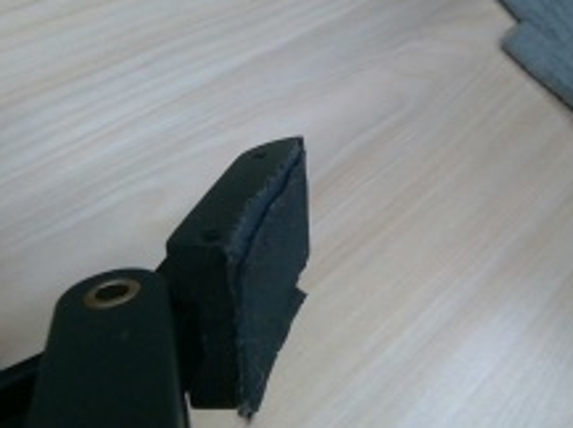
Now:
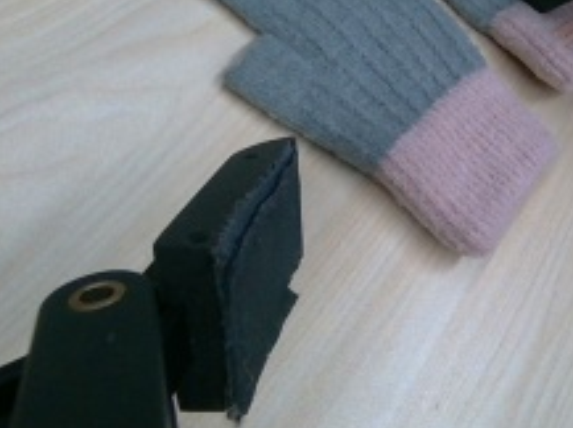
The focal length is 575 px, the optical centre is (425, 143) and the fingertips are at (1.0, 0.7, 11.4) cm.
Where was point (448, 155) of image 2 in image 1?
out of view
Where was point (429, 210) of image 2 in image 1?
out of view
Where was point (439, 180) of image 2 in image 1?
out of view
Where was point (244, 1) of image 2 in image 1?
[513, 0]
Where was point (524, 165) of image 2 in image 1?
out of view
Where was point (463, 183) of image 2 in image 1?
out of view
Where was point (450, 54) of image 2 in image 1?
out of view
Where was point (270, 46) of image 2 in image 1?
[528, 28]
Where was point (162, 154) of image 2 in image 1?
[470, 80]
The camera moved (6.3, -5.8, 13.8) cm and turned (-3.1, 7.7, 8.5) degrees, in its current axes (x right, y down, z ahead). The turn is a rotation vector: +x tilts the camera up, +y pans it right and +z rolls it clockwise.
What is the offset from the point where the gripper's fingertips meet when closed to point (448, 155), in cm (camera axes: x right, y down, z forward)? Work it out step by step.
Same point in image 1: out of view, so can't triangulate
Depth: about 22.1 cm
Right of the camera = (x - centre x) * depth / focal length = (448 - 425) * 22.1 / 575 = 0.9 cm
Down from the camera = (y - centre y) * depth / focal length = (155 - 143) * 22.1 / 575 = 0.5 cm
Offset = (right, down, depth) - fingertips = (0.9, 0.5, 22.1) - (1.0, 0.7, 11.4) = (-0.1, -0.2, 10.7) cm
Would closing now pinch that exact spot? no
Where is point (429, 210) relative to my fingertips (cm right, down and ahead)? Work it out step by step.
Same point in image 1: out of view, so can't triangulate
Depth: about 21.0 cm
Right of the camera = (x - centre x) * depth / focal length = (429 - 425) * 21.0 / 575 = 0.1 cm
Down from the camera = (y - centre y) * depth / focal length = (210 - 143) * 21.0 / 575 = 2.4 cm
Offset = (right, down, depth) - fingertips = (0.1, 2.4, 21.0) - (1.0, 0.7, 11.4) = (-0.9, 1.7, 9.6) cm
Would closing now pinch that exact spot? no
